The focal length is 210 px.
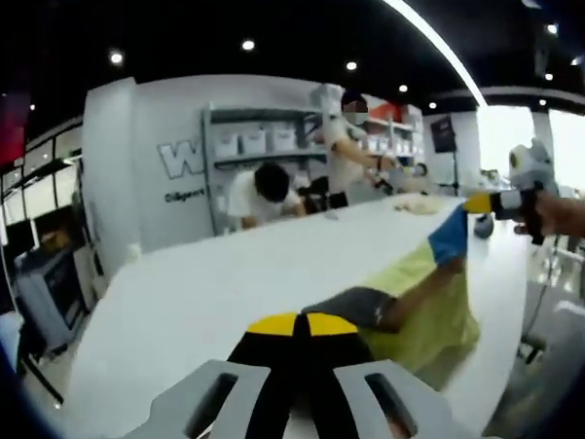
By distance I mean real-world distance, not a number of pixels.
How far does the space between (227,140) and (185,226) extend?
1.245 m

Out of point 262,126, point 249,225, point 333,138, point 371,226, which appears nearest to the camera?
point 371,226

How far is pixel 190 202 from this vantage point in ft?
8.180

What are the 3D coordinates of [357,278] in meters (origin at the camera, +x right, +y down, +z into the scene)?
(0.179, 0.164, 0.534)

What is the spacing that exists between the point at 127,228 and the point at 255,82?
2.706 m

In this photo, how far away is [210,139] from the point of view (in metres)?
2.001

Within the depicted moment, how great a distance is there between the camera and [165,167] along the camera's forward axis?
2250 millimetres

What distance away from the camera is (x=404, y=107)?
3.989 meters

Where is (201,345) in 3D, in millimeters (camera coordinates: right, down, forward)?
(-186, 250, 330)

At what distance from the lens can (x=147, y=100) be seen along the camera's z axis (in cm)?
188.9

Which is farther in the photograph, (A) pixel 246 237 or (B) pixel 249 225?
(B) pixel 249 225

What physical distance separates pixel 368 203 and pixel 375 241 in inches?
32.23

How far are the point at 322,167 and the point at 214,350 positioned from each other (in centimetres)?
319.7

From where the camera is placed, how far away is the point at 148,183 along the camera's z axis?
213.5 centimetres

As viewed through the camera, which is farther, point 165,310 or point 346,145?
point 346,145

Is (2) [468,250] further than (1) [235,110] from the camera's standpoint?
No

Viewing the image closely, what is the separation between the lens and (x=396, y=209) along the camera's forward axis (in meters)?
1.258

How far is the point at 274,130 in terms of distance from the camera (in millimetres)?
2289

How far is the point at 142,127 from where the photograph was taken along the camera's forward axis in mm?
1944

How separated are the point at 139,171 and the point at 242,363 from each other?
2.825 metres

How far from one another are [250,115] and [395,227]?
2270 mm

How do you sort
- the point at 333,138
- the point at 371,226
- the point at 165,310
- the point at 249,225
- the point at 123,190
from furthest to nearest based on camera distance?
1. the point at 123,190
2. the point at 333,138
3. the point at 249,225
4. the point at 371,226
5. the point at 165,310

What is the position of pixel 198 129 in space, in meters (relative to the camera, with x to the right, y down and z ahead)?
(-1.271, -1.198, 2.383)
